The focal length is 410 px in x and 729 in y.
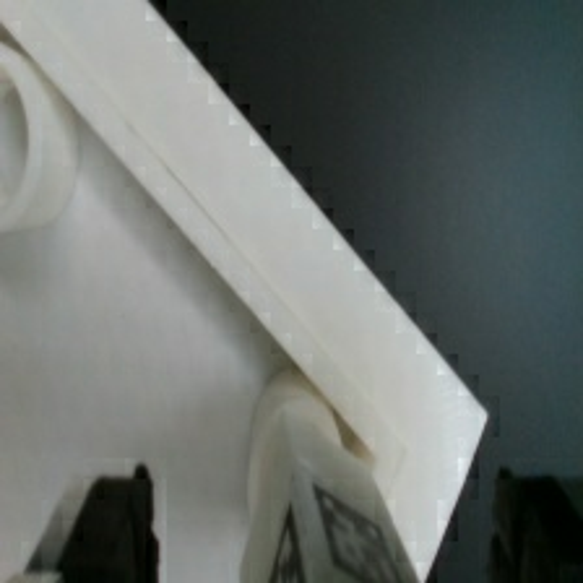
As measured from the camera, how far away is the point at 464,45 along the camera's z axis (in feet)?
0.51

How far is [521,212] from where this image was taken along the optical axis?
0.16 meters

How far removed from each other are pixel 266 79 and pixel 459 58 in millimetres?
72

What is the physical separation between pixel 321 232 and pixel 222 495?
2.88 inches

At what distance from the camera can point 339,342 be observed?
12.9cm

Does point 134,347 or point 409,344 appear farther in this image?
point 134,347

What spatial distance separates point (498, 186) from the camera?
0.518 ft

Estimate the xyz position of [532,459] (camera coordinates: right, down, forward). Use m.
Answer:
(0.095, 0.039, 0.165)

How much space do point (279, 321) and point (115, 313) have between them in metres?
0.07

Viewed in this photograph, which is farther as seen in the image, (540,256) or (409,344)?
(540,256)

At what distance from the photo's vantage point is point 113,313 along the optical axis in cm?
15.3

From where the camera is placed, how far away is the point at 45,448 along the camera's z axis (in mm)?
155

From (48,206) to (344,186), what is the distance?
103mm

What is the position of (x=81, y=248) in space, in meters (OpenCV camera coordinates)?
(-0.078, -0.008, 0.151)

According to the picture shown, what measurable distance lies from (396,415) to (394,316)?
18 mm

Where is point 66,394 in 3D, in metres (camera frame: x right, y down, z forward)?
(-0.085, 0.023, 0.154)

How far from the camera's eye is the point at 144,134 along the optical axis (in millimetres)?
122

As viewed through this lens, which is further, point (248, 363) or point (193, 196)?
point (248, 363)

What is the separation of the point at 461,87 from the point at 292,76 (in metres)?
0.06

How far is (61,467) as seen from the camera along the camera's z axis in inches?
6.12

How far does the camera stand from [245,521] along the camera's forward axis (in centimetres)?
16.0
